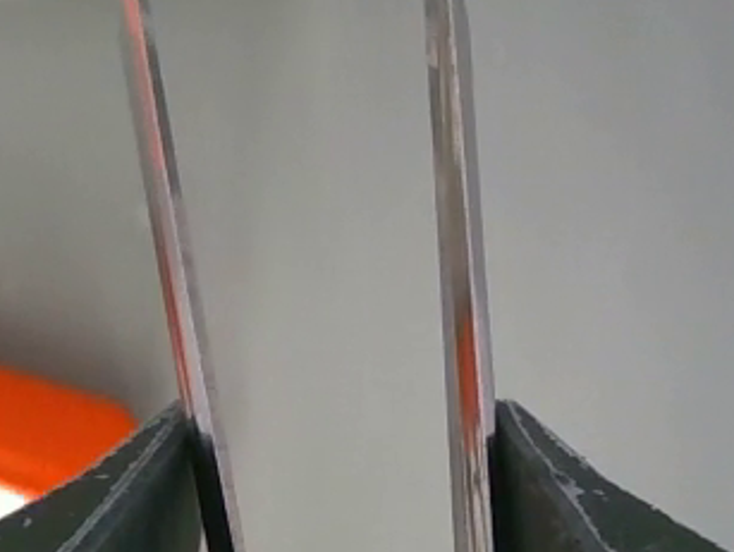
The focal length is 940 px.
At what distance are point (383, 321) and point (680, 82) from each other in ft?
0.379

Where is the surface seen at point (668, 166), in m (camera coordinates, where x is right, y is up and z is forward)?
(0.092, 0.034, 0.287)

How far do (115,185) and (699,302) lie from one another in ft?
0.614

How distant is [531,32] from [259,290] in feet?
0.372

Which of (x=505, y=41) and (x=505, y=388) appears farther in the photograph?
(x=505, y=388)

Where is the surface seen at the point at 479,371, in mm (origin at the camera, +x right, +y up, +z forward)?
(36, -31, 304)

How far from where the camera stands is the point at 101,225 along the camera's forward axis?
0.287 meters

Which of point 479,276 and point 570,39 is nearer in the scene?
point 570,39

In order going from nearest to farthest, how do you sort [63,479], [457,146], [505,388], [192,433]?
[192,433] → [63,479] → [457,146] → [505,388]

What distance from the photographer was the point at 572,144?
0.932 feet

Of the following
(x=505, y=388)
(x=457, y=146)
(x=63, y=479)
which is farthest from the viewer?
(x=505, y=388)

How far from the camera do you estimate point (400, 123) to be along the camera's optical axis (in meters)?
0.280

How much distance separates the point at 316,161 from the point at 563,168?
0.246 ft

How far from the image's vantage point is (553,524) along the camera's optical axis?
0.097 m

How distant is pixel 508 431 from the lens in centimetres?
12.8

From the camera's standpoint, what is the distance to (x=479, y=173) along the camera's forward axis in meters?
0.286

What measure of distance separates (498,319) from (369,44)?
0.311 feet

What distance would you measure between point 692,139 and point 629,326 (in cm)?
6.2

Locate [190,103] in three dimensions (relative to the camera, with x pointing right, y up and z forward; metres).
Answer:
(-0.052, 0.051, 0.277)

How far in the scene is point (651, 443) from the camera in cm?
31.6

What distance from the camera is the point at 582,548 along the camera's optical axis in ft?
0.290

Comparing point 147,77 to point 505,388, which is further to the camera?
point 505,388

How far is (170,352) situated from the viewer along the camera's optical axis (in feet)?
0.986
